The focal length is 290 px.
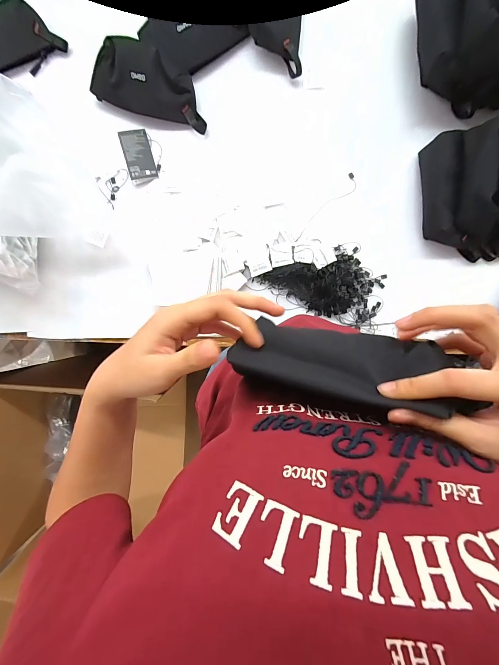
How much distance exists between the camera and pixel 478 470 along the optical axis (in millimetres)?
175

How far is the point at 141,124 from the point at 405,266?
0.555 m

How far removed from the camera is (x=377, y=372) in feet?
0.695

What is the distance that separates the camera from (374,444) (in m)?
0.193

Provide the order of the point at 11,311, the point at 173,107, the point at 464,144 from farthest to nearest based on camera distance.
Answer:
the point at 11,311 > the point at 173,107 > the point at 464,144

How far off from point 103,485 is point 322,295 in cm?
41.3

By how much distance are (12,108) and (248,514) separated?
24.32 inches

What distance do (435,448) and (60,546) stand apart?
0.925ft

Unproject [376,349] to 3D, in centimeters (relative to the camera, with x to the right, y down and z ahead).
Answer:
(9.6, 1.3, 21.8)

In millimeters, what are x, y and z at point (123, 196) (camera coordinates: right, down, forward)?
(-240, -259, 546)

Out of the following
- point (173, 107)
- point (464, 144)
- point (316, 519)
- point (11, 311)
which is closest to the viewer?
point (316, 519)

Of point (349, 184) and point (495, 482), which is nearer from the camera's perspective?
point (495, 482)

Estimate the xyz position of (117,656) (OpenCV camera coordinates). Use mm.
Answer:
(-61, 150, 133)

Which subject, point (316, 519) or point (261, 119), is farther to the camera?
point (261, 119)

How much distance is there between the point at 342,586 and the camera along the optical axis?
139 millimetres

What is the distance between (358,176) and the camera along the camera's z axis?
1.705ft

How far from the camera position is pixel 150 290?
54.7cm

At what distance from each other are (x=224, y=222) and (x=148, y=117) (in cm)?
24.5

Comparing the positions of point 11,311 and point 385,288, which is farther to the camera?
point 11,311

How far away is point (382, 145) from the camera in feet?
1.681

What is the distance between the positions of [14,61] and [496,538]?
37.27 inches

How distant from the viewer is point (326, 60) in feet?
1.659

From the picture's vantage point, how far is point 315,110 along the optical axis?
0.519 metres
